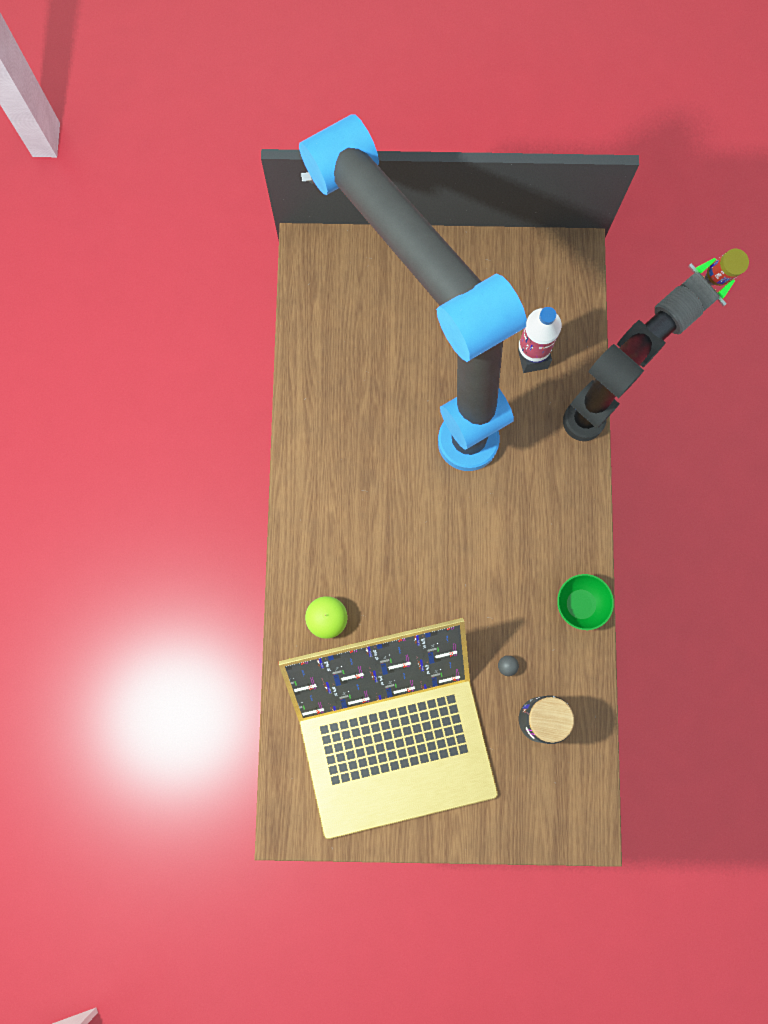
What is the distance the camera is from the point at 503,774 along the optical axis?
194.6 centimetres

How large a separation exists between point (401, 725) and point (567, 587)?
1.361 feet

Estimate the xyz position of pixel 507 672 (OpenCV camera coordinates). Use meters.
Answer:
(0.233, 0.303, 1.950)

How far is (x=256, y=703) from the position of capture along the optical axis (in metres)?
2.851

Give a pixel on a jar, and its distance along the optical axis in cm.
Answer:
(546, 719), 183.4 cm

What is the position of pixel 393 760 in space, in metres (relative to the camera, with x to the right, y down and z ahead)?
(0.018, 0.467, 1.939)

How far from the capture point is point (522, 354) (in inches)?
79.85

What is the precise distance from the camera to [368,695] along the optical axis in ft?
6.340

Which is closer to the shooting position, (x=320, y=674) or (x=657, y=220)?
(x=320, y=674)

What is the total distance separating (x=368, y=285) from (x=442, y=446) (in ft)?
1.263

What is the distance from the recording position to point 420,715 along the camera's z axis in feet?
6.413

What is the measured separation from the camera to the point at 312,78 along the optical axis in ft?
10.590

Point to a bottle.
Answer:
(540,334)

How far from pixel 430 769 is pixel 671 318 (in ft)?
3.198

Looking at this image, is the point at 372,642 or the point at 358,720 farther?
the point at 358,720

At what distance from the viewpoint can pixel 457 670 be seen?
193.1 centimetres

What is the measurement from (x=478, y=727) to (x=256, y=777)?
1.057 m

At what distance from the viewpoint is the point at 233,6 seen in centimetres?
327.7

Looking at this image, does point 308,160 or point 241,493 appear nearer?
point 308,160
